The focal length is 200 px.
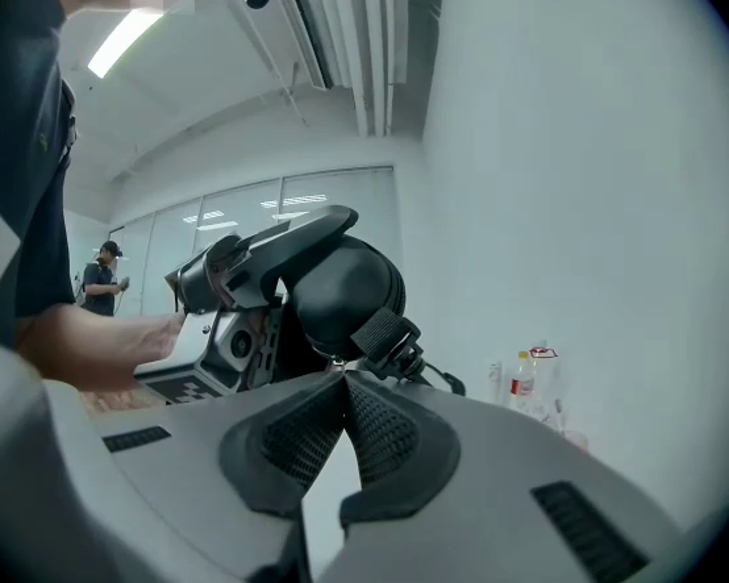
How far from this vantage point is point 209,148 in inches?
72.44

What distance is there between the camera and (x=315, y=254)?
5.19 inches

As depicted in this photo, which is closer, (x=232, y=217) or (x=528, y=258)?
(x=528, y=258)

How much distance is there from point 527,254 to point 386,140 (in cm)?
184.8

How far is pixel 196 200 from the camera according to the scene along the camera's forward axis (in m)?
1.829

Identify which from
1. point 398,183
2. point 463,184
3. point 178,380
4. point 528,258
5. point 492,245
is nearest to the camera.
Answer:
point 178,380

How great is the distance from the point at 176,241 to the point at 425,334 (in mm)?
2984

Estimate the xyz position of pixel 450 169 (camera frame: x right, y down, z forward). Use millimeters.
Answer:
(559, -756, 1077)

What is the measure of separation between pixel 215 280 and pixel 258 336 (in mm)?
51

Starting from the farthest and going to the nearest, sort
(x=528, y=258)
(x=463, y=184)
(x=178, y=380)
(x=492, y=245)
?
(x=463, y=184) > (x=492, y=245) > (x=528, y=258) > (x=178, y=380)

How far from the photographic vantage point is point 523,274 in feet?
1.851

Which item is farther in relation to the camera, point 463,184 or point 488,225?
point 463,184

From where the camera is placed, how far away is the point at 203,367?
9.0 cm

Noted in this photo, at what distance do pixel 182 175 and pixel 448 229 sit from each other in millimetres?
3384

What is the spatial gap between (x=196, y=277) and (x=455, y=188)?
1.299m

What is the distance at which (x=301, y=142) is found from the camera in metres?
1.759

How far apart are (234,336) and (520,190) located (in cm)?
80.3

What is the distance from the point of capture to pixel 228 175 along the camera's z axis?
1785mm

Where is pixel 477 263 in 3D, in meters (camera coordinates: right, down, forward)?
(0.541, -0.124, 0.890)

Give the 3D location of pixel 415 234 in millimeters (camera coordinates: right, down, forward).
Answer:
(423, -462, 1583)

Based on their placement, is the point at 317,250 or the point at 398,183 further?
the point at 398,183

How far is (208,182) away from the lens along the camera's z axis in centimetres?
180.0

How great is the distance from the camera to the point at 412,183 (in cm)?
162.6
